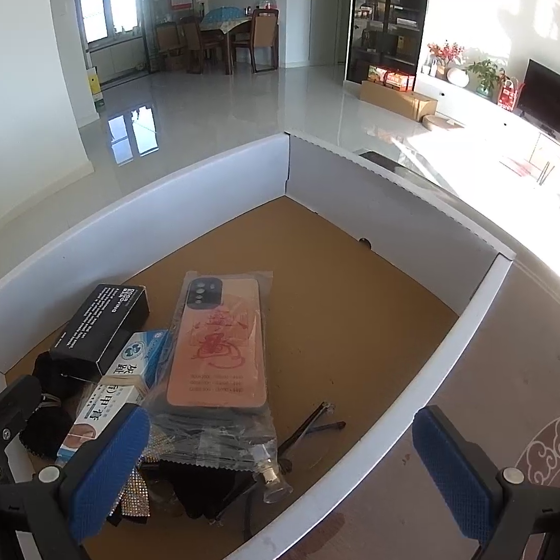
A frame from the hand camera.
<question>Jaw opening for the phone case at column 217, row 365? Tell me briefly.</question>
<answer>The phone case at column 217, row 365 is roughly 2.6 inches across.</answer>
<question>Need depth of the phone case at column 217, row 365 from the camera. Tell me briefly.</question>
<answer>The depth of the phone case at column 217, row 365 is 8.6 inches.</answer>
